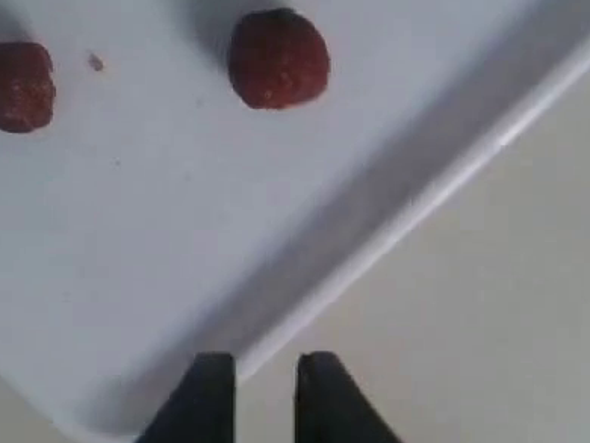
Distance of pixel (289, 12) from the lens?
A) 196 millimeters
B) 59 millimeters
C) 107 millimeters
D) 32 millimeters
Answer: A) 196 millimeters
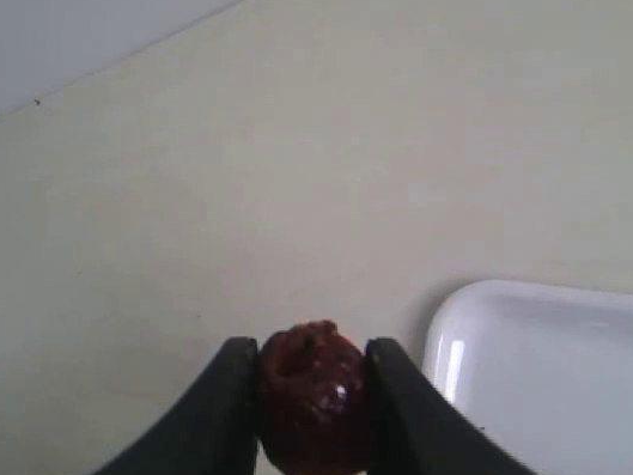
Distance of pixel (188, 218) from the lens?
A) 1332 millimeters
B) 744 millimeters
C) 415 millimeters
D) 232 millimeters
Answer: C) 415 millimeters
